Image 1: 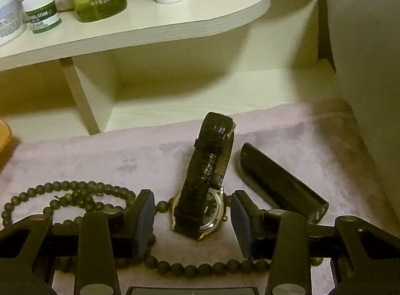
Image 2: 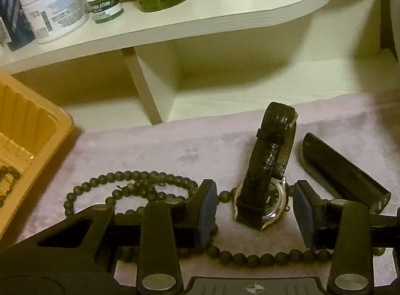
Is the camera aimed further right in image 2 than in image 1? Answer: no
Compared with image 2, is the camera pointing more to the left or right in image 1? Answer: right
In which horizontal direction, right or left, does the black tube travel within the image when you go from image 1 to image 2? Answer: right
